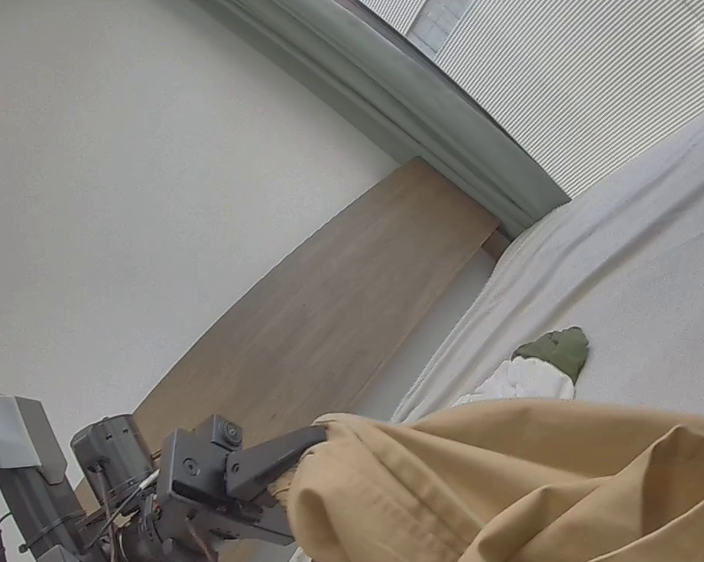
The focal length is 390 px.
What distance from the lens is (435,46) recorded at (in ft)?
4.185

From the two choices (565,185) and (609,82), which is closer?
(609,82)

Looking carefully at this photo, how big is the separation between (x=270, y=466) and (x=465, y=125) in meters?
1.224

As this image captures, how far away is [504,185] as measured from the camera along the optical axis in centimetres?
125.3

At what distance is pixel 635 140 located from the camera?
959mm

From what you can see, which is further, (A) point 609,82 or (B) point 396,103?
(B) point 396,103

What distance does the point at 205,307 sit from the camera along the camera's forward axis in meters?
1.055

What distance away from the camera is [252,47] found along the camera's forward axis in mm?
1571

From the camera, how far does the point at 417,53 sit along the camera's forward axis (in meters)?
1.322

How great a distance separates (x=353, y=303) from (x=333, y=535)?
93.0 centimetres

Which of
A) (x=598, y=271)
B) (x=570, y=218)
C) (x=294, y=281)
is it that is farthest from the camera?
(x=294, y=281)

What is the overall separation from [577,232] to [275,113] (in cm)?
111.4

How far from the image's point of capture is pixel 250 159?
131.4 centimetres

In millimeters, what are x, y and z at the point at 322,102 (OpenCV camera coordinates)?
(-135, -675, 1545)

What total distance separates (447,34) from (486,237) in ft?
2.284

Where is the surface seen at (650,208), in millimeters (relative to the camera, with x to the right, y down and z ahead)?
(463, -145, 526)

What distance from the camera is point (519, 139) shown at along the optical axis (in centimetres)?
124.2

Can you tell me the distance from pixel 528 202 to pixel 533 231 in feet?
0.367

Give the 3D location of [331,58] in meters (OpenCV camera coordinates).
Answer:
(-0.106, -0.755, 1.351)

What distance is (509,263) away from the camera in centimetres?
111.3

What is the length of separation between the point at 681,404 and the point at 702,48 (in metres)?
1.067

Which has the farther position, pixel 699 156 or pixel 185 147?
pixel 185 147

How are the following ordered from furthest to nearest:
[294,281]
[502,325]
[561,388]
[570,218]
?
1. [294,281]
2. [570,218]
3. [502,325]
4. [561,388]
